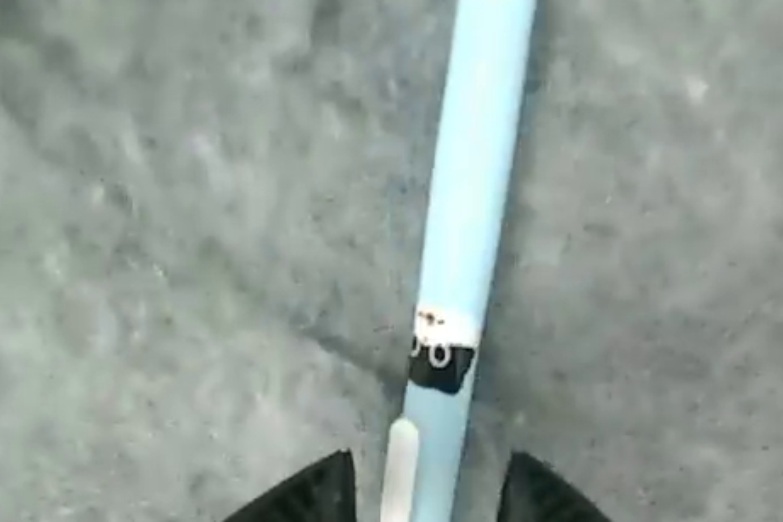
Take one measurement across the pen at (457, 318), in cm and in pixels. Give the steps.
Physical size ≈ 1.1 cm
Opposite edges: (415, 312), (485, 323)
Size in pixels = √((485 - 415)² + (323 - 312)²) = 71 px
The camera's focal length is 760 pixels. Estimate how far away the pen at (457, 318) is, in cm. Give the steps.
Distance from the camera = focal length × physical size / size in pixels = 760 × 1.1 / 71 = 11.8 cm
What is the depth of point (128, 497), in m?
0.138
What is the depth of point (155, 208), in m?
0.118
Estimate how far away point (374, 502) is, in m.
0.138
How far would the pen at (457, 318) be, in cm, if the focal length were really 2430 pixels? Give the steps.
Distance from the camera = focal length × physical size / size in pixels = 2430 × 1.1 / 71 = 37.6 cm
